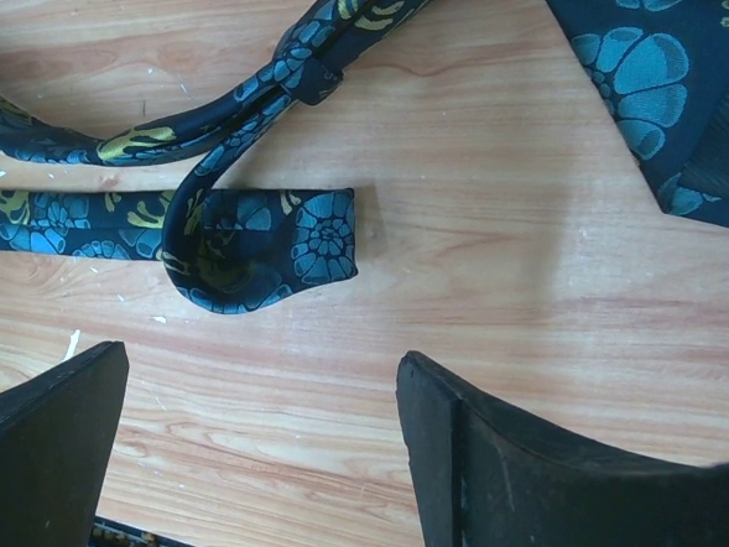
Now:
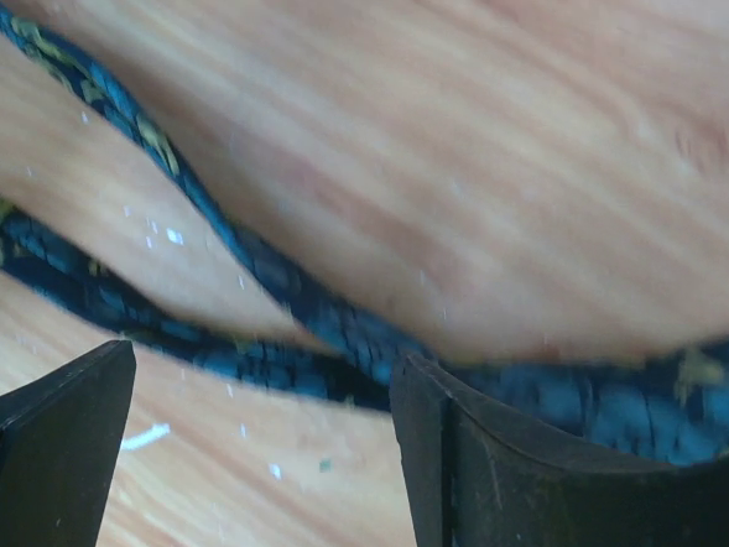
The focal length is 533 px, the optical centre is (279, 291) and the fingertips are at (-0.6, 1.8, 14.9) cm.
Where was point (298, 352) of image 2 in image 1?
[103, 206]
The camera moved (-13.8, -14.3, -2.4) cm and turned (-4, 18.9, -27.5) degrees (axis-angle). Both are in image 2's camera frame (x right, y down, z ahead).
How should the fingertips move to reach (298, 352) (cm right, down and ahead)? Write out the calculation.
Same point in image 1: (103, 206)
Lens distortion: small
Corrected for the turn = (103, 206) rotated by (4, -18.9, 27.5) degrees = (-37, 18)
Shift in x = -37 - 298 = -335 px
Pixels from centre = -37 - 279 = -316 px
Depth = (focal length × move right - pixels from centre × move ahead) / shift = (533 × (-13.8) - (-316) × (-2.4)) / (-335) = (-7355.4 - 758.4) / (-335) = -8113.8 / (-335) = 24.2 cm
Right of the camera = (x - centre x) × depth / focal length = (298 - 279) × 24.2 / 533 = 0.9 cm
Down from the camera = (y - centre y) × depth / focal length = (352 - 291) × 24.2 / 533 = 2.8 cm
Offset = (right, down, depth) - fingertips = (0.9, 2.8, 24.2) - (-0.6, 1.8, 14.9) = (1.5, 1.0, 9.3) cm
Between the fingers? no
